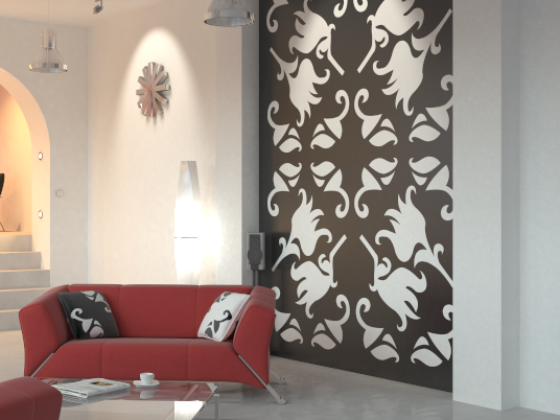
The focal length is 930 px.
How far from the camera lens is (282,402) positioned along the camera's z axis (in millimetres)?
6338

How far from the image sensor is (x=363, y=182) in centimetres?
751

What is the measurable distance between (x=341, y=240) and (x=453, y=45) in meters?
1.94

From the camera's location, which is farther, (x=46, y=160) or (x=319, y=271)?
(x=46, y=160)

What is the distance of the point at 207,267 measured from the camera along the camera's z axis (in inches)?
360

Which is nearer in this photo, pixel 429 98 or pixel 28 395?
pixel 28 395

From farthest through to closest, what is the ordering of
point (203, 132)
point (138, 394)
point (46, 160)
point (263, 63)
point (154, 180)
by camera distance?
point (46, 160) > point (154, 180) > point (203, 132) > point (263, 63) > point (138, 394)

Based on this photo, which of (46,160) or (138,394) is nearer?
(138,394)

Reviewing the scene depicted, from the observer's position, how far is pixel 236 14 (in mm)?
6616

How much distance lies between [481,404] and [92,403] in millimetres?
2797

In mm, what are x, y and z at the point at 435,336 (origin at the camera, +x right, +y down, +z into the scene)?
(1137, 936, 6948)

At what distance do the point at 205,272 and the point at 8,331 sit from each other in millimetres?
2343

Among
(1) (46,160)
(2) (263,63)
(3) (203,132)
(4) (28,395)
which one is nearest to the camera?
(4) (28,395)

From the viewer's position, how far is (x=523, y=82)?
250 inches

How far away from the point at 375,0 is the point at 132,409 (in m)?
4.05

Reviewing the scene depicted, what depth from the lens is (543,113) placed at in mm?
6243

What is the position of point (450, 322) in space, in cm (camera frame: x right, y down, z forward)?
(123, 81, 683)

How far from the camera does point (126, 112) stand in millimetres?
10338

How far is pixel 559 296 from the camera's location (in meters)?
6.16

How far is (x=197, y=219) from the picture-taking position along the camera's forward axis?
8668mm

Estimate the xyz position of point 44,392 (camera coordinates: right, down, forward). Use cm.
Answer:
(-89, 69, 346)

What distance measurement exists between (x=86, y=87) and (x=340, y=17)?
4369 millimetres

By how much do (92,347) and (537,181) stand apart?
126 inches
